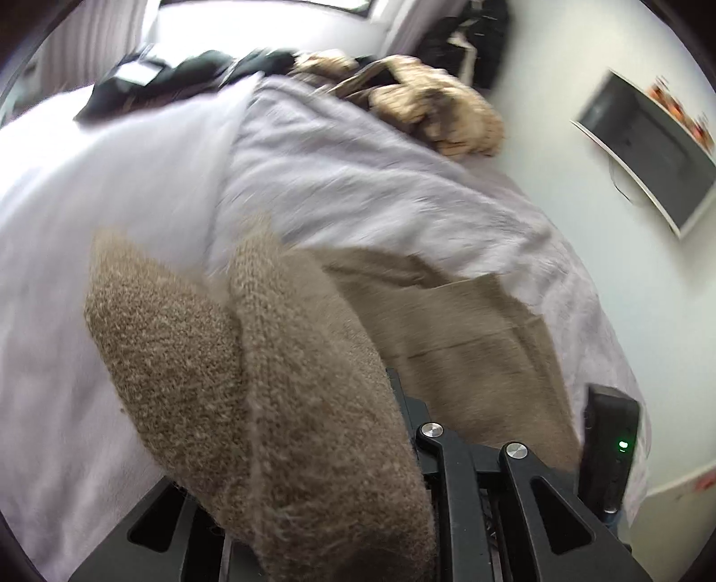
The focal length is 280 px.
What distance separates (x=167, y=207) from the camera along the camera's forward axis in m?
0.226

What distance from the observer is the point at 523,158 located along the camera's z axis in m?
1.180

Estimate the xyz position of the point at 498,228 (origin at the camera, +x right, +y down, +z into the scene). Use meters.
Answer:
(0.224, -0.126, 0.397)

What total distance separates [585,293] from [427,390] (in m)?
0.399

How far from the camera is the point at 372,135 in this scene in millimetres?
423

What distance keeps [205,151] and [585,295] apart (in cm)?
64.8

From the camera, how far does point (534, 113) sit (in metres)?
1.013

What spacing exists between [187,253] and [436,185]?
13.70 inches

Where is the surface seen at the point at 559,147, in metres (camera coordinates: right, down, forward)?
(1.011, -0.801, 0.960)

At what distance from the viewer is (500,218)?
1.336 feet

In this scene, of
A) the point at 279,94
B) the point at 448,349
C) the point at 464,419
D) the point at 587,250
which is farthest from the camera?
the point at 587,250

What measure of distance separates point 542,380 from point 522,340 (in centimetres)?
5.6

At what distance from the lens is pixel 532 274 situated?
1.243 ft

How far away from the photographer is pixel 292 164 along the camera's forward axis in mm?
324

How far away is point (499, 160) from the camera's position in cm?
133.3

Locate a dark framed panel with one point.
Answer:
[649, 148]

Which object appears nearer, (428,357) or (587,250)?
(428,357)

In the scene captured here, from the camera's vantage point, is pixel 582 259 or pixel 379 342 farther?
pixel 582 259
